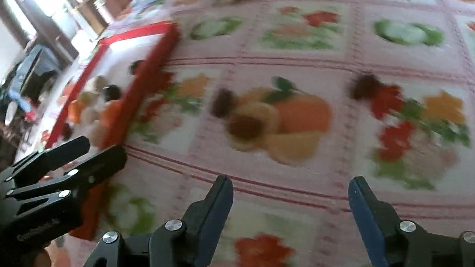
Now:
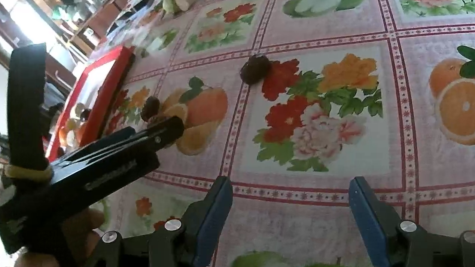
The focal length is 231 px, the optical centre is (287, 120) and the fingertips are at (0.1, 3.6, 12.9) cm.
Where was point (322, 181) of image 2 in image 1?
[431, 198]
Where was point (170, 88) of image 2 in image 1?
[247, 83]
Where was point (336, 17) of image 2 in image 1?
[424, 51]
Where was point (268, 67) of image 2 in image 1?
[373, 87]
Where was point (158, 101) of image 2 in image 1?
[231, 95]
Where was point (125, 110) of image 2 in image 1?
[171, 96]
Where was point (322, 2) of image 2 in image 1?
[409, 32]
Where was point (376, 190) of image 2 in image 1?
[469, 206]
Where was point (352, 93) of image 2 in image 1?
[447, 125]
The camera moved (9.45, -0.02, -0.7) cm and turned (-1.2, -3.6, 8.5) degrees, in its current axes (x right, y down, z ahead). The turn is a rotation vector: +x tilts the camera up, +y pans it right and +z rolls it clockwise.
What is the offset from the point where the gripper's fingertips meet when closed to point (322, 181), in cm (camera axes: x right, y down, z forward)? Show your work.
In image 1: (431, 198)
Lens distortion: too large to triangulate
Estimated depth ≈ 13.2 cm
Right of the camera ≈ 2.1 cm
Down from the camera ≈ 3.6 cm
From the fingertips = (right, down, depth) − fingertips = (2.1, 3.6, 13.2) − (0.1, 3.6, 12.9) = (2.0, 0.0, 0.3) cm
Between the fingers? yes
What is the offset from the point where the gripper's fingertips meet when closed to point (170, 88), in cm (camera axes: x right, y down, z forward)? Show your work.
In image 1: (247, 83)
Lens distortion: too large to triangulate
Estimated depth ≈ 22.5 cm
Right of the camera ≈ -12.6 cm
Down from the camera ≈ -3.5 cm
From the fingertips = (right, down, depth) − fingertips = (-12.6, -3.5, 22.5) − (0.1, 3.6, 12.9) = (-12.7, -7.1, 9.6) cm
Between the fingers? no
